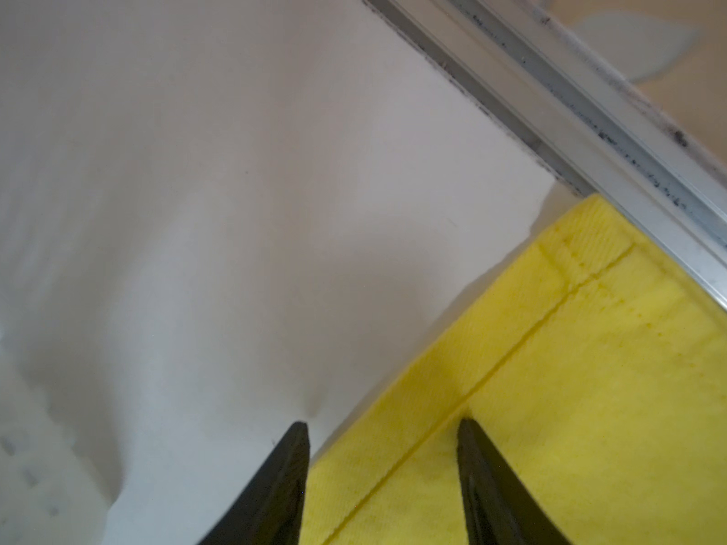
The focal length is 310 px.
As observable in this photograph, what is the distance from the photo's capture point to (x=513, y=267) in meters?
0.094

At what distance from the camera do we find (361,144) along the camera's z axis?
0.103 metres

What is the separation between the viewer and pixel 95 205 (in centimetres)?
11.7

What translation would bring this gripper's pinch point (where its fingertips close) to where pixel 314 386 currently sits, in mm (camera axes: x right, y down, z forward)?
(-21, -13, 10)

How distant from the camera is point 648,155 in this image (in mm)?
97

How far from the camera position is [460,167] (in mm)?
98

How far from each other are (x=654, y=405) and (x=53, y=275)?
8.18 inches

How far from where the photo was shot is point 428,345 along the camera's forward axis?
99 millimetres

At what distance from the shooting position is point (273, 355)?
107 mm

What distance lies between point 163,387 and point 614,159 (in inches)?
6.73

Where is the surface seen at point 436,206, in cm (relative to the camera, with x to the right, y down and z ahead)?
(2.4, -2.0, 9.9)

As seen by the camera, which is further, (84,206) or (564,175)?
(84,206)

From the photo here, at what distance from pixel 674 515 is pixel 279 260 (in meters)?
0.142

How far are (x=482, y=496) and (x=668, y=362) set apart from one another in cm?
6.8

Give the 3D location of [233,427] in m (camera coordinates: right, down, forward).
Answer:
(-0.045, 0.051, 0.110)

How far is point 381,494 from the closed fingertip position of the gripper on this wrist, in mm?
18

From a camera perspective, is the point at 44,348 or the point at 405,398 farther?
the point at 44,348

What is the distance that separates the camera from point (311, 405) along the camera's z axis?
0.106 meters

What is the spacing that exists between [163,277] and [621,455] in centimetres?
15.9

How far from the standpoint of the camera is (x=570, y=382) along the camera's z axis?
0.298 ft

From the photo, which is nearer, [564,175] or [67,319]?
[564,175]

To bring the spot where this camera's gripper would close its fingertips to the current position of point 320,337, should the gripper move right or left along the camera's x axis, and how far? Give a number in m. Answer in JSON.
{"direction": "left", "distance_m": 0.019}

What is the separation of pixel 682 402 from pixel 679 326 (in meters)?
0.021

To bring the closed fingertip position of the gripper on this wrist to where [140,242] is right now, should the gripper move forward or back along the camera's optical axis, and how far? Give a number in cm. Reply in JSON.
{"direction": "forward", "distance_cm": 1.9}

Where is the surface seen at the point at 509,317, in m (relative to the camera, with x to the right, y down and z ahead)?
(0.046, 0.013, 0.094)
